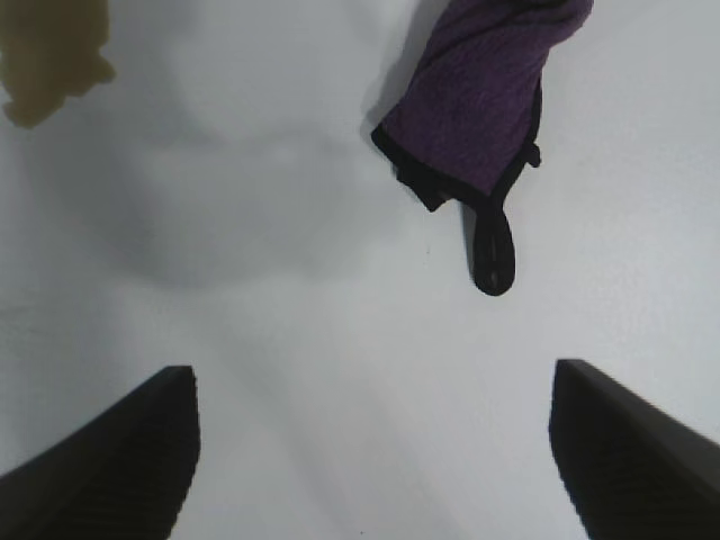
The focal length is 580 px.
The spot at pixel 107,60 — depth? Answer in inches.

10

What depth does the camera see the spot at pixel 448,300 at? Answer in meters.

0.26

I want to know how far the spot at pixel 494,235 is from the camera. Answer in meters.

0.24

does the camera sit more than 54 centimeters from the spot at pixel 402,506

no

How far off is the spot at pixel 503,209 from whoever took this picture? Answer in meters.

0.24

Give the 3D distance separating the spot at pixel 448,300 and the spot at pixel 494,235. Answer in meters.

0.04

